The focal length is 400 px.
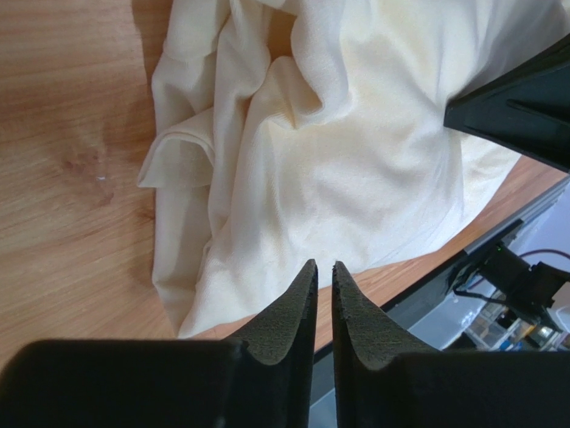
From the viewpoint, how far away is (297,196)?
182 mm

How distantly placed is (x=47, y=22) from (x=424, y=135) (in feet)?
0.56

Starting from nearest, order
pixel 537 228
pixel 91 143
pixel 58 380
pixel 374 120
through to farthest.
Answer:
pixel 58 380 < pixel 91 143 < pixel 374 120 < pixel 537 228

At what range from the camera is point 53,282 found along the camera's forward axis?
0.16 meters

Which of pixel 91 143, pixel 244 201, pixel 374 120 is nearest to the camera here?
pixel 91 143

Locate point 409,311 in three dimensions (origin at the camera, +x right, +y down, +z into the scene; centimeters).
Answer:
(17.7, 13.8, 54.2)

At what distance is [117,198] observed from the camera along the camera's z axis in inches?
6.14

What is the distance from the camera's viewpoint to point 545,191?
0.67m

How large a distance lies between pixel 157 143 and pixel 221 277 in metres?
0.07

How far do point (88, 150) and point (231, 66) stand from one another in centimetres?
5.6

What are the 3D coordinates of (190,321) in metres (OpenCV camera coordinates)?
(-0.044, 0.051, 0.192)

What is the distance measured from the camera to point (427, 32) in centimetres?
17.3

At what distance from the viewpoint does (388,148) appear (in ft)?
0.65

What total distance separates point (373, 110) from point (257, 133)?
0.06 metres

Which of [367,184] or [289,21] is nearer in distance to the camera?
[289,21]

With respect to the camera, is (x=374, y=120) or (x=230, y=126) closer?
(x=230, y=126)

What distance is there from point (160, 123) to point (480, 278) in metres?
0.61

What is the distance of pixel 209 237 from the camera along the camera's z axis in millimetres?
187

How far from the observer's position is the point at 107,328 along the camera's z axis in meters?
0.20

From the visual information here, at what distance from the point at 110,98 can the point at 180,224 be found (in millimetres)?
63

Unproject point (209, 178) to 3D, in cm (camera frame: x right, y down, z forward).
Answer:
(-3.1, -1.5, 17.1)

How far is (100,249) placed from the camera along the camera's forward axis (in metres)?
0.17
